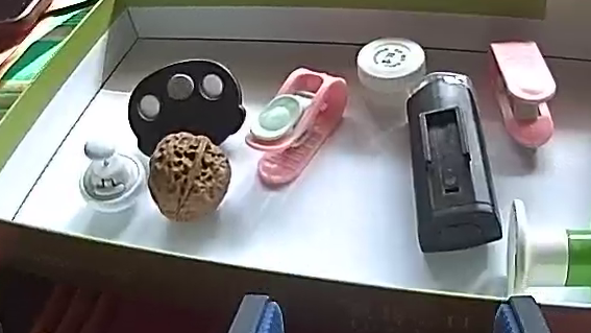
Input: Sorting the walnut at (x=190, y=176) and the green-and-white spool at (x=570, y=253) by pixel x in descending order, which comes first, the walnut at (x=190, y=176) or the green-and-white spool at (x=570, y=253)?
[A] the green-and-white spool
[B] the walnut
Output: [A] the green-and-white spool
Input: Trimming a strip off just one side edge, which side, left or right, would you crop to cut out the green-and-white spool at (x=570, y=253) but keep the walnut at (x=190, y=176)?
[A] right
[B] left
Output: [A] right
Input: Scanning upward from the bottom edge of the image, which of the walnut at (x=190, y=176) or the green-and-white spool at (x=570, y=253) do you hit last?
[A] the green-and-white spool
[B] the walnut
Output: [B] the walnut
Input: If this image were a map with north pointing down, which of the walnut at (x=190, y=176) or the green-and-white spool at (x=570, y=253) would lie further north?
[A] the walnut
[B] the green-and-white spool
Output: [B] the green-and-white spool
